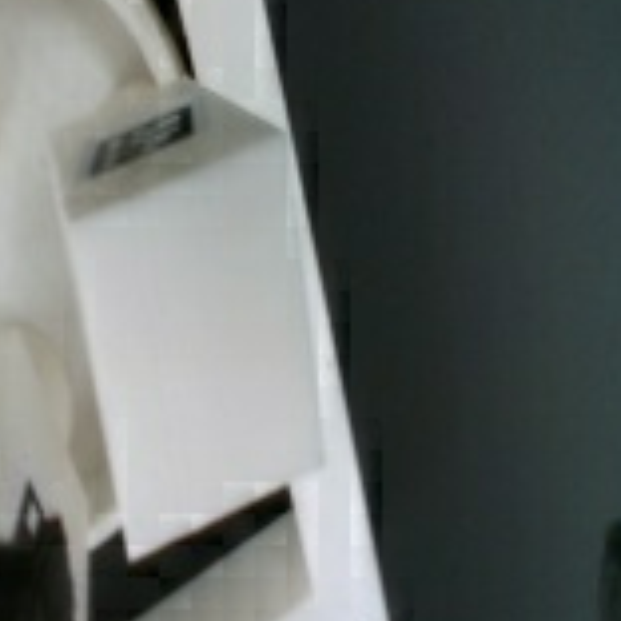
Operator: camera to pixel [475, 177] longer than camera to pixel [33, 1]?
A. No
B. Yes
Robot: B
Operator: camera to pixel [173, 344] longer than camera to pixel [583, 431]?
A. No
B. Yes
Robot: A
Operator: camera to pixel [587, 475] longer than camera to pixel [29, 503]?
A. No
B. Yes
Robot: B
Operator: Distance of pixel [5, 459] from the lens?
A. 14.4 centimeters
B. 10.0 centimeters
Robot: A
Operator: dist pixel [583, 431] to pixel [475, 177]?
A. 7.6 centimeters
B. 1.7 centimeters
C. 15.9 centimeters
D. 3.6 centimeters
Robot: A
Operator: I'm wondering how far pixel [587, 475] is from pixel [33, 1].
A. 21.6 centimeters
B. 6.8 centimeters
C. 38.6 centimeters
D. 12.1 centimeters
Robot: A
